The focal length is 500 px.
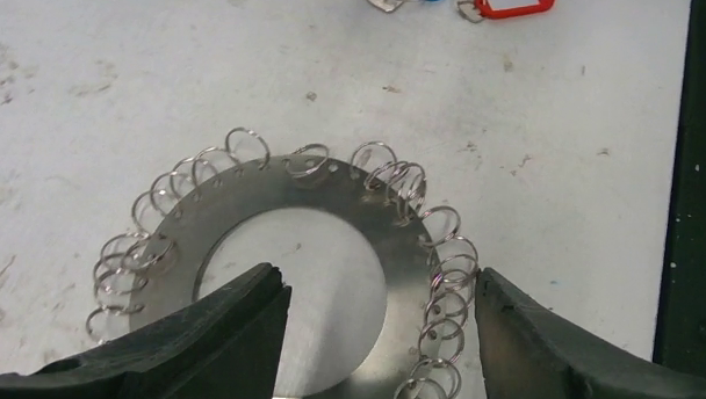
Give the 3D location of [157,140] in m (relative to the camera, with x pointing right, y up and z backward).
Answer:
(-0.097, 0.029, -0.260)

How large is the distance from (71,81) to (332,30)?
13.8 cm

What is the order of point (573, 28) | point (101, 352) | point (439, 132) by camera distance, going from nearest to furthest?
point (101, 352) < point (439, 132) < point (573, 28)

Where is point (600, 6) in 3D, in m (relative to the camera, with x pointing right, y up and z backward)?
(0.146, 0.114, -0.287)

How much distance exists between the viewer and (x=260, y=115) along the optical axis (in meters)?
0.264

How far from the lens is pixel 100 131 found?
10.33 inches

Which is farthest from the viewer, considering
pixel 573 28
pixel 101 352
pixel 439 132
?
pixel 573 28

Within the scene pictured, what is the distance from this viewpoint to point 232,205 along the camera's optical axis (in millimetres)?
246

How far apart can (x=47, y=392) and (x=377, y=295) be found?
18.7 centimetres

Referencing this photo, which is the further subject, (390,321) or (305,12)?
(305,12)

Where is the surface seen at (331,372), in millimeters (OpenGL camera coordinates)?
(-9, -77, -220)

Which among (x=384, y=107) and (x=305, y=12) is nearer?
(x=384, y=107)

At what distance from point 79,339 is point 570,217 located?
235 mm

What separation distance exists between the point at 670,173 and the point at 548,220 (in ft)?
0.242

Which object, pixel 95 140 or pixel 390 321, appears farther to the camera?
pixel 95 140

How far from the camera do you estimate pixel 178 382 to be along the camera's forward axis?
0.258ft

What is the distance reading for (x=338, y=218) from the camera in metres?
0.244

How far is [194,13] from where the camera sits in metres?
0.287

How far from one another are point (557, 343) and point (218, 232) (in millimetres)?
187

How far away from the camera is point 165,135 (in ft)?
0.856

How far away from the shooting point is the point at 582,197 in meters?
0.247

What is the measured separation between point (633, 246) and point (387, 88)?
0.149 meters

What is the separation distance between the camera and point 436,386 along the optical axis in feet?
0.712
